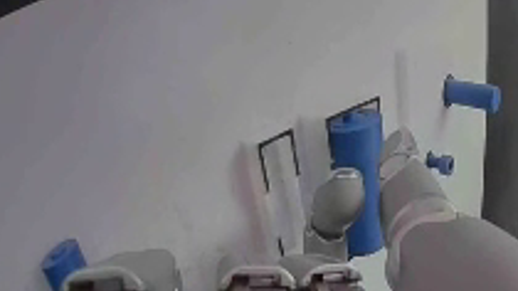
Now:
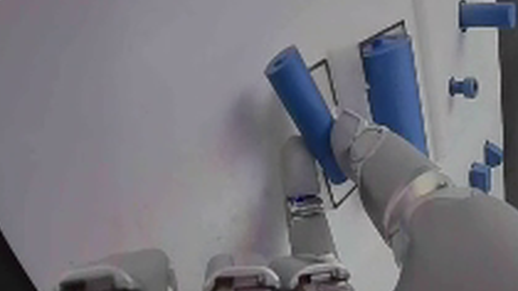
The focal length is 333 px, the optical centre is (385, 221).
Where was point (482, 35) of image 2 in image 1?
[465, 113]
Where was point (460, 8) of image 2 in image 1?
[445, 83]
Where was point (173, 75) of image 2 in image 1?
[152, 121]
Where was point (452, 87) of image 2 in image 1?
[429, 161]
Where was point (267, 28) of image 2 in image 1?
[247, 87]
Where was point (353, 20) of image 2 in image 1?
[334, 87]
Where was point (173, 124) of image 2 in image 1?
[147, 167]
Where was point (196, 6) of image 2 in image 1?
[180, 58]
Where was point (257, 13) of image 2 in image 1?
[238, 72]
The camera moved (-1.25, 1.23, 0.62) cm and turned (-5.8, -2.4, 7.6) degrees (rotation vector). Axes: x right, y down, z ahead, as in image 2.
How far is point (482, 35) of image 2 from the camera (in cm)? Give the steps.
Same point in image 1: (465, 113)
Lens distortion: too large to triangulate
Depth ~ 28.7 cm
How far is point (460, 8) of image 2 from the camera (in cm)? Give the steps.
Same point in image 1: (445, 83)
Lens distortion: too large to triangulate
Depth ~ 23.8 cm
